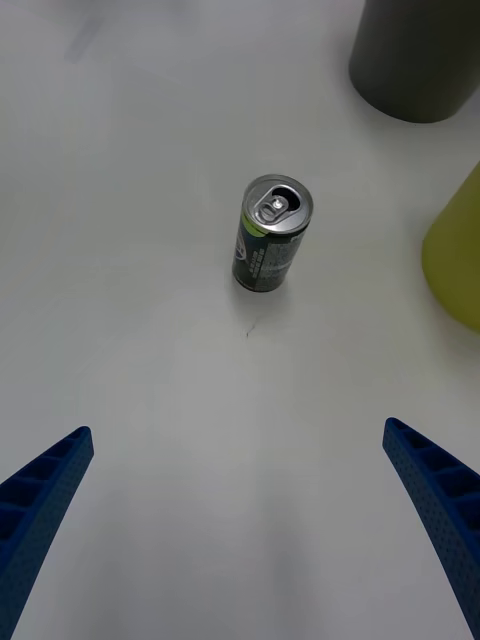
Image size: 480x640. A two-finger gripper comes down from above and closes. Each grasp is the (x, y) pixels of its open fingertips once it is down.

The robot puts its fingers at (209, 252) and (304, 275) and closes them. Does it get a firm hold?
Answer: No

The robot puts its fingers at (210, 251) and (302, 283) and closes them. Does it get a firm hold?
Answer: No

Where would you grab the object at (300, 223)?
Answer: [[226, 210], [314, 241]]

